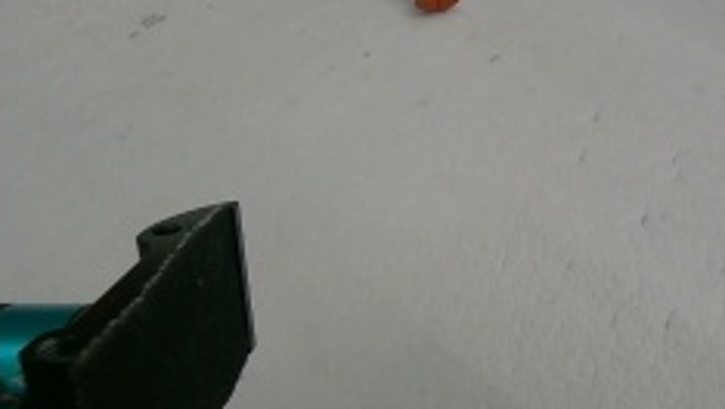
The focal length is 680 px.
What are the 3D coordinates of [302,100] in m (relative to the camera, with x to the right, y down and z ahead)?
(-0.019, -0.034, 0.223)

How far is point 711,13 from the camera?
9.26 inches

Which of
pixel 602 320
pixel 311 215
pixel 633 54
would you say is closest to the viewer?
pixel 602 320

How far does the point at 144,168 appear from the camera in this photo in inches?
8.27

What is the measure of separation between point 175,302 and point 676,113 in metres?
0.18

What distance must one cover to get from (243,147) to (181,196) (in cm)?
2.4

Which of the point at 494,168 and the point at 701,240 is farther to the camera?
the point at 494,168

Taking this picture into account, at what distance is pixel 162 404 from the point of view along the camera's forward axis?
0.08 meters

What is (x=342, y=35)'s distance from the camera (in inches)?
9.59

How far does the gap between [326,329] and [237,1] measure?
149mm

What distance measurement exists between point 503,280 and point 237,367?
0.300ft

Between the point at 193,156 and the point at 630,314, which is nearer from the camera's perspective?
the point at 630,314

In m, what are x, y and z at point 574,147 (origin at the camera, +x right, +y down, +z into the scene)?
(0.065, -0.017, 0.199)

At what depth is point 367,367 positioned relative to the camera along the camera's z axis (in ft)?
0.53

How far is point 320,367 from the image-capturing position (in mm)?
161

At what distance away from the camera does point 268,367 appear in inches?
6.42

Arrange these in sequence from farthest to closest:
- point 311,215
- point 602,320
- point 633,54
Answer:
point 633,54, point 311,215, point 602,320

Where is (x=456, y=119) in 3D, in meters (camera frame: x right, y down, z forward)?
(0.030, -0.027, 0.211)

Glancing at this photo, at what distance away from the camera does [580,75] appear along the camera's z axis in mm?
219

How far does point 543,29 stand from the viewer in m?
0.24

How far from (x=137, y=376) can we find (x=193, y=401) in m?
0.01

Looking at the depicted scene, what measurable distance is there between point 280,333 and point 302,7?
13.7 centimetres
